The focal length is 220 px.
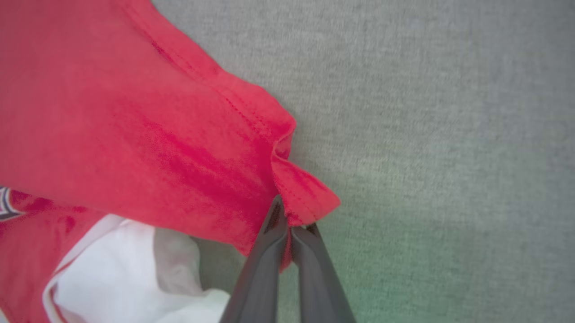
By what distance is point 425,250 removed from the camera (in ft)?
0.326

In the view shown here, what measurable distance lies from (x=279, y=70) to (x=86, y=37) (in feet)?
0.409

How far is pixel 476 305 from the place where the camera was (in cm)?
9.4

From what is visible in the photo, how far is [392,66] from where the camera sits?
0.113 meters

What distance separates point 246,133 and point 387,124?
6.9cm

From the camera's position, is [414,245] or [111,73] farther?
[111,73]

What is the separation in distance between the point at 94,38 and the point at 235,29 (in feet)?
0.292

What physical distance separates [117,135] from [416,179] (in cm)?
14.8

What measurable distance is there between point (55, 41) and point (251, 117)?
0.145 m

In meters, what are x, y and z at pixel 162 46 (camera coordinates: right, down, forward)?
(-0.070, -0.065, 0.124)

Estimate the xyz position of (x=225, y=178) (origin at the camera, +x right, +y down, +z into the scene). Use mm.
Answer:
(-30, 9, 109)

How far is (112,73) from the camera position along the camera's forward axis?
12.4 centimetres

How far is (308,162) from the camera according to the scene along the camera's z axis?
0.111m

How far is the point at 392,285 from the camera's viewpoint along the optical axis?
0.326ft

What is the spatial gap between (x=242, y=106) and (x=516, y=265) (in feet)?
0.474

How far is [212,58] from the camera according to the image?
0.411 feet

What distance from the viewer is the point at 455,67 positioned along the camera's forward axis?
0.110 metres

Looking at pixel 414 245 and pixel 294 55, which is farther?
pixel 294 55

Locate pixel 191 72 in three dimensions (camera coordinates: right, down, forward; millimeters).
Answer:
(-52, -48, 120)

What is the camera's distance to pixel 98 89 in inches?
4.79
